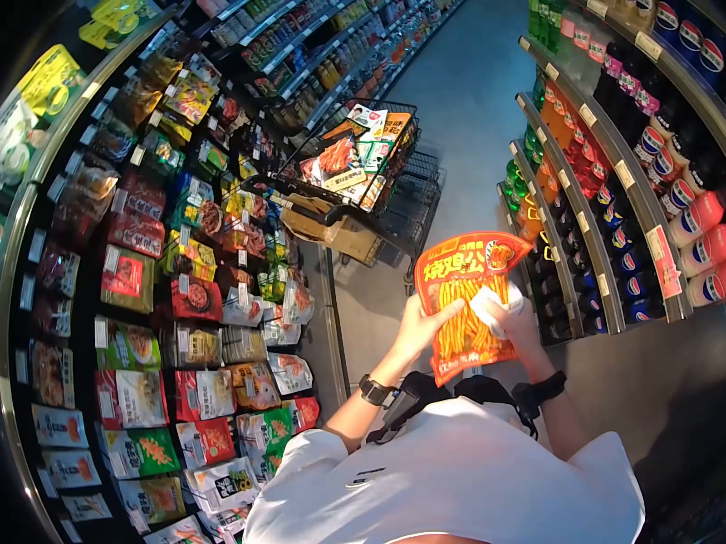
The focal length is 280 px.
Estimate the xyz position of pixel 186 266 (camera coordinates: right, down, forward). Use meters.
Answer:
(-0.716, -0.027, 0.965)

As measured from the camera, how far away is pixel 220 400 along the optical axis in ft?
2.727

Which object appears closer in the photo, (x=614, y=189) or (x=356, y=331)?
(x=614, y=189)

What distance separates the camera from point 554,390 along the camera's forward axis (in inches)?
13.69

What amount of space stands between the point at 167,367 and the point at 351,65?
7.236 feet

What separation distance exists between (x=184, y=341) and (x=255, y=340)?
477mm

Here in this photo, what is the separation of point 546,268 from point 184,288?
1455mm

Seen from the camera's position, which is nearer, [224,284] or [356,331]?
[224,284]

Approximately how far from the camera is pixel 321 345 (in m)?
1.554

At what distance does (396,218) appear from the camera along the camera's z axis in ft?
4.608

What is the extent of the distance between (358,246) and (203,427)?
0.921 metres

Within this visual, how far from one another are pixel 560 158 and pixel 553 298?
24.67 inches

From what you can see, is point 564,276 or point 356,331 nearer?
point 564,276

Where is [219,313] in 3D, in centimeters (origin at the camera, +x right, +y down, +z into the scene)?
(-57.6, 16.0, 99.7)

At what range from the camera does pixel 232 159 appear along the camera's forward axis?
147.1cm

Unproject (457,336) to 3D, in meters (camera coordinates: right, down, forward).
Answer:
(0.166, 0.114, 0.465)

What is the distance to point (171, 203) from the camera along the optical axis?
975mm

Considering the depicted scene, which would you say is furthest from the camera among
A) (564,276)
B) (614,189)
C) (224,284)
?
(224,284)

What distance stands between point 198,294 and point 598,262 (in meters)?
1.358

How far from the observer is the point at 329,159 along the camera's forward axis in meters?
1.001

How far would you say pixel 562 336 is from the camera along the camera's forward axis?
969 mm

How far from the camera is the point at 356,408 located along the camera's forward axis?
40.5cm

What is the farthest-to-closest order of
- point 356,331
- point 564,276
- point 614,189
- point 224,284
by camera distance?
1. point 356,331
2. point 224,284
3. point 564,276
4. point 614,189
